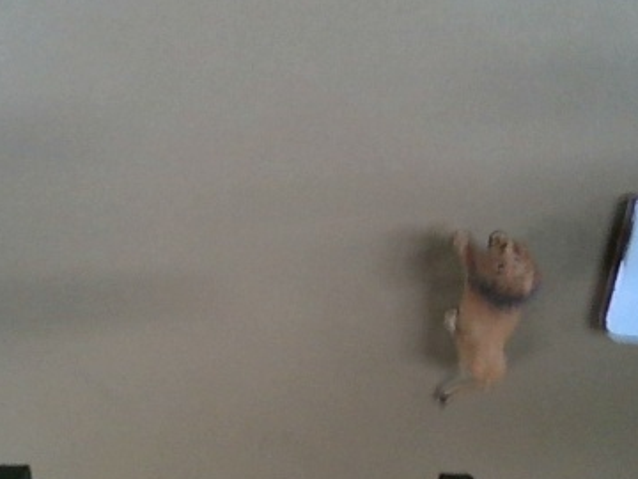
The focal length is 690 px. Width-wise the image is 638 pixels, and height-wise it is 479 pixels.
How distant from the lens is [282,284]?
1.345 ft

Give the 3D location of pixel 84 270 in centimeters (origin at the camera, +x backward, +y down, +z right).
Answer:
(-40.2, 1.9, -14.0)

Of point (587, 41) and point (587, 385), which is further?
point (587, 385)

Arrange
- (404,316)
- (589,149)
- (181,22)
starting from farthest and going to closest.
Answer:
(404,316) > (589,149) > (181,22)

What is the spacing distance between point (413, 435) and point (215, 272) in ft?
0.55

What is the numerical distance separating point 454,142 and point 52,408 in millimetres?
298

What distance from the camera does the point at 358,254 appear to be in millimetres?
406

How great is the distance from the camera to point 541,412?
0.44 m

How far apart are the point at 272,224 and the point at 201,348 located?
0.09m

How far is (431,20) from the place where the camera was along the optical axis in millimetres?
368

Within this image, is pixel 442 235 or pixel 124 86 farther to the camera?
pixel 442 235

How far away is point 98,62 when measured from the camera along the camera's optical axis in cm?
36.7

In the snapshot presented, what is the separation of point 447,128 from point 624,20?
106 millimetres

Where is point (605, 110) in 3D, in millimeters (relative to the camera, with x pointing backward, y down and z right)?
(-386, -70, 156)

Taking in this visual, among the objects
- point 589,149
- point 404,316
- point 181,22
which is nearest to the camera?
point 181,22

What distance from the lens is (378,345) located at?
424mm

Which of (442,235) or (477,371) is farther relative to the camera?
(442,235)

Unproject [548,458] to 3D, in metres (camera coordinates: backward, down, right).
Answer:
(-0.453, 0.143, 0.149)

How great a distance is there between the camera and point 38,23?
35.9cm

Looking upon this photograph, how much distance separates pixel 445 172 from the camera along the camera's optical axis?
1.290 feet

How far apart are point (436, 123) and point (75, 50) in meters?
0.20

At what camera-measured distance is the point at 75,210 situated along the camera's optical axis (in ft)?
1.28

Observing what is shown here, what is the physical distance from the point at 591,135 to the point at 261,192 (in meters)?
0.19
